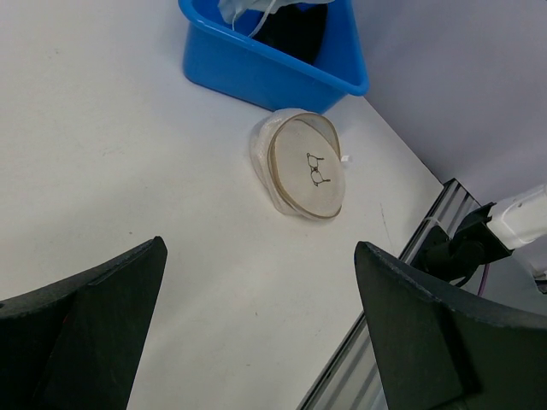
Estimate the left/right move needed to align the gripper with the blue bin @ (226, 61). left by 65 mm
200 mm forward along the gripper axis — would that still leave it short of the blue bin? yes
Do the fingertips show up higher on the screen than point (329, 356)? yes
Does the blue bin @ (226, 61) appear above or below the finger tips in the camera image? above
